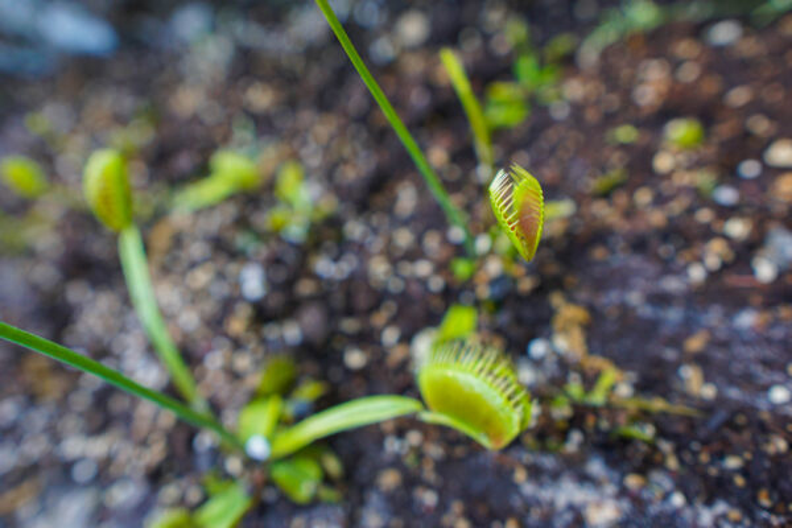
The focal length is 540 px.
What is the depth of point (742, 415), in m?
0.14
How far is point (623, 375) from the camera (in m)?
0.15
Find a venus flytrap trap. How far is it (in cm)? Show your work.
Location: (519, 207)
Edge pixels: (510, 169), (531, 259)
Size in the image = √((531 - 510)² + (259 - 169)²) = 92 px
Actual size ≈ 1.8 cm
Depth = focal length × actual size / size in the image = 540 × 1.8 / 92 = 10.6 cm
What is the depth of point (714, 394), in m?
0.14
